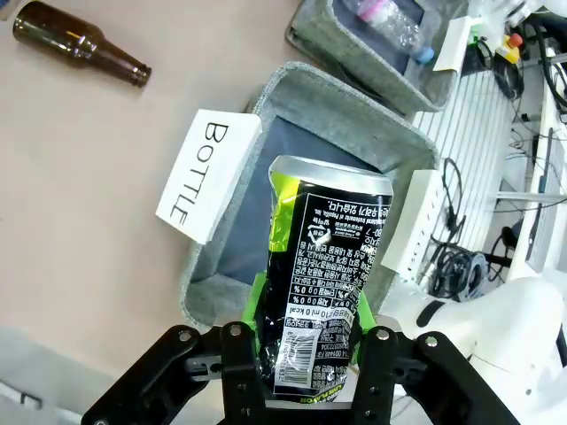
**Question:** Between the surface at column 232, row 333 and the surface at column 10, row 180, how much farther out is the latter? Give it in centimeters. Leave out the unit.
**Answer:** 13.4

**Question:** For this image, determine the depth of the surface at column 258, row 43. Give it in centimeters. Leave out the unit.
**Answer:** 32.2

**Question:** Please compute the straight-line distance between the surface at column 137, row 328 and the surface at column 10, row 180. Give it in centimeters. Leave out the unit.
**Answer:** 20.9

